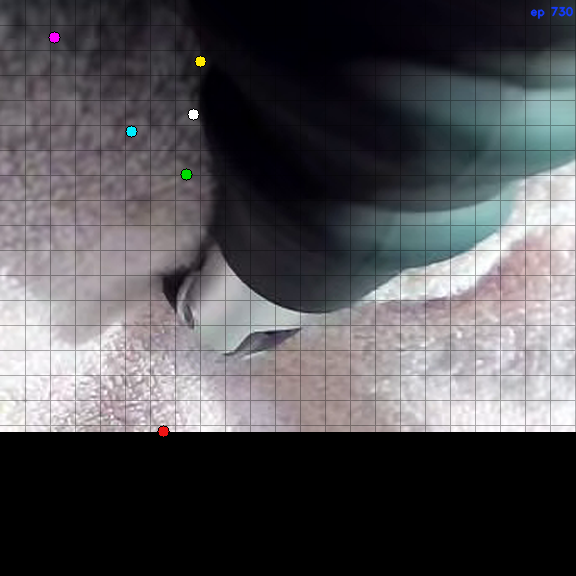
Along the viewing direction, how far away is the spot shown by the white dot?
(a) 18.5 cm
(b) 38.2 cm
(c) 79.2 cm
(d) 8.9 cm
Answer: d
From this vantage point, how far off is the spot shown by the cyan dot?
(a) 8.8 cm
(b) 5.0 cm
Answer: a
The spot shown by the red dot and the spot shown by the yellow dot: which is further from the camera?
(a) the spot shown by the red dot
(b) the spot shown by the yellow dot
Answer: a
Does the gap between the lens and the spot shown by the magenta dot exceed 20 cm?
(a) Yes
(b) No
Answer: b
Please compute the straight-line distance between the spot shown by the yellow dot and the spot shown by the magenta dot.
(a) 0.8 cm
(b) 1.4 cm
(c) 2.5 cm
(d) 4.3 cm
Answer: c
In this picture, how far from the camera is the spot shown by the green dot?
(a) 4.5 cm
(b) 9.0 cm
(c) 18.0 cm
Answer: b
